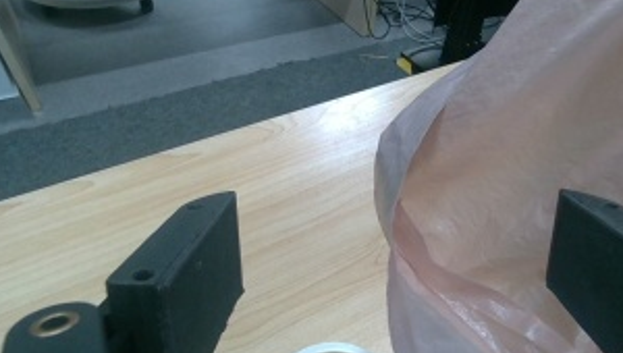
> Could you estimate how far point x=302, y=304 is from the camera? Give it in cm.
30.2 centimeters
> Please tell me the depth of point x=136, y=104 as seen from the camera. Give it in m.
1.431 meters
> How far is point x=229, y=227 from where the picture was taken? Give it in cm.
9.3 centimeters
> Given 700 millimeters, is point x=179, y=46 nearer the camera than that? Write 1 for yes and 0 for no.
0
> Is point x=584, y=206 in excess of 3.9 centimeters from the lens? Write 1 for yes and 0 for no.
1
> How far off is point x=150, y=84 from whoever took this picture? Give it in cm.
151.0 centimeters
